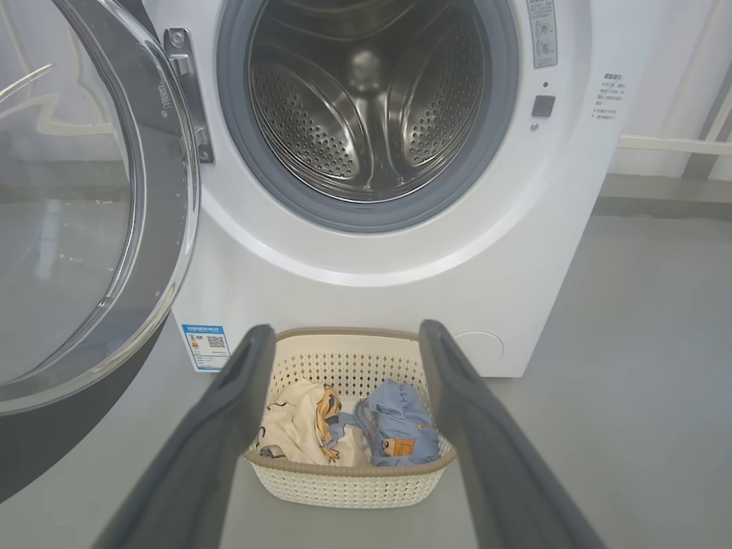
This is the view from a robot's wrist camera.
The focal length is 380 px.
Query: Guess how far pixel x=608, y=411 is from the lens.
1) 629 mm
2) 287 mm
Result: 1
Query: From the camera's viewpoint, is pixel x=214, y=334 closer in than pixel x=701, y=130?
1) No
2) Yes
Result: 2
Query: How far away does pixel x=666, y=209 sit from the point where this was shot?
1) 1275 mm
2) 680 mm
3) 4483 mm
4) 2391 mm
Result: 1
